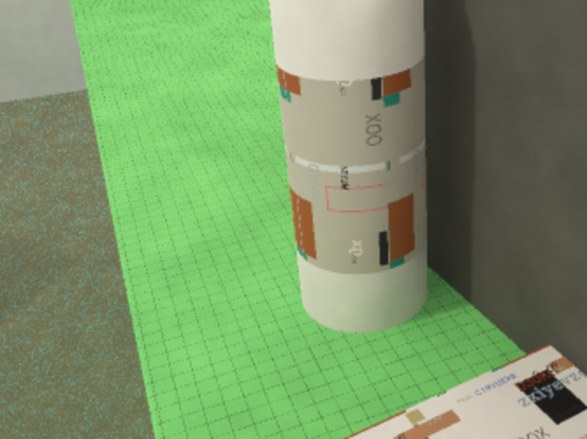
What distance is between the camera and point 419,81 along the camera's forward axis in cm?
36.1

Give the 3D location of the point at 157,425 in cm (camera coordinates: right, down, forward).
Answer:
(-6.3, 9.9, 37.9)

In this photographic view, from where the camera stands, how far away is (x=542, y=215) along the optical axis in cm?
33.8

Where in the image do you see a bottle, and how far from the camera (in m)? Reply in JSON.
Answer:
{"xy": [350, 53], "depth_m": 0.335}

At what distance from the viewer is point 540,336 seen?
14.57 inches

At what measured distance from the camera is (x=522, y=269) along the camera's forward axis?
14.45 inches

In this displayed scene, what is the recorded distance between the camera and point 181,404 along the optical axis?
15.32 inches

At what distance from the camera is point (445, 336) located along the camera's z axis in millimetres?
408

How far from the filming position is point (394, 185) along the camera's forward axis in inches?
14.75

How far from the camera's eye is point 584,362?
0.341 meters
